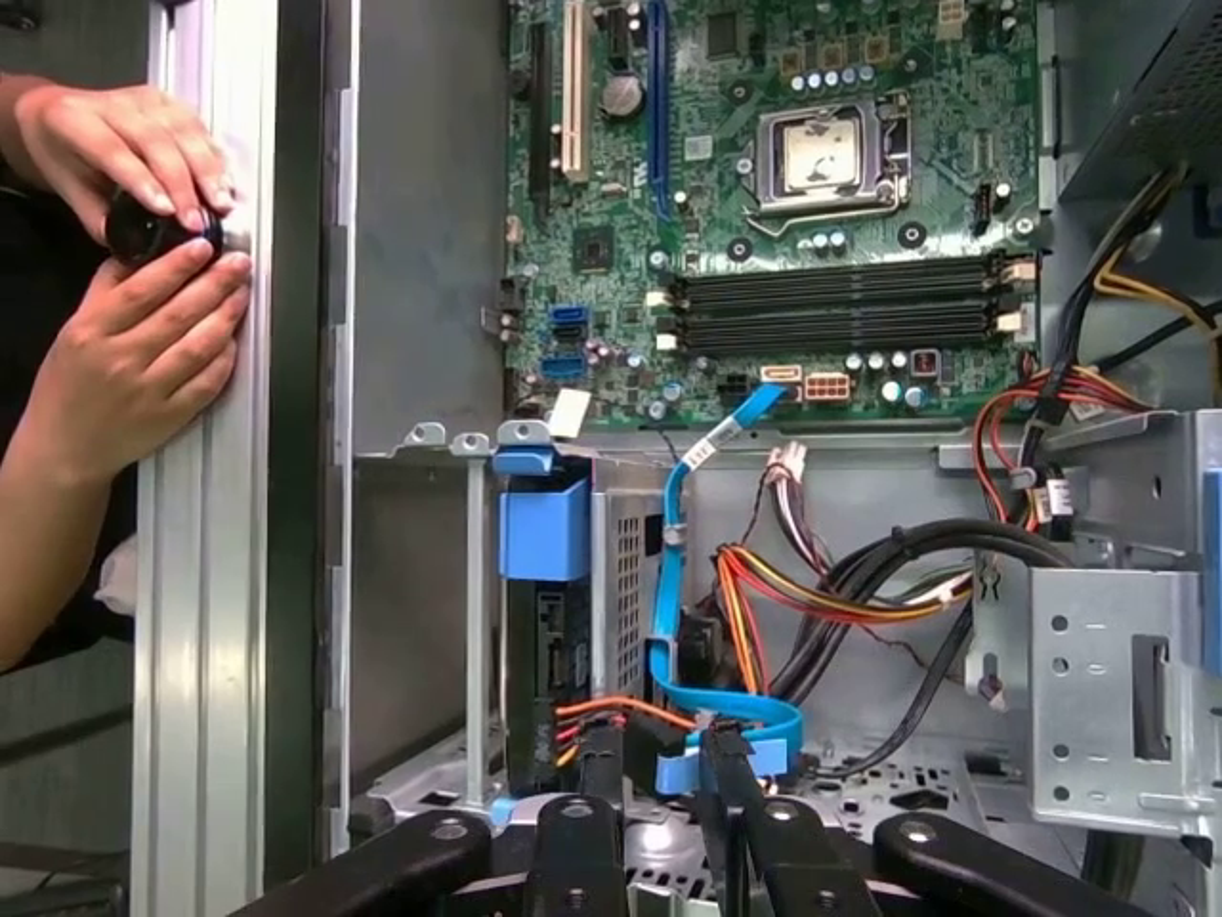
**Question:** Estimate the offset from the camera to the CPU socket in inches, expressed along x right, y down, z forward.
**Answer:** [3.9, -5.4, 13.3]

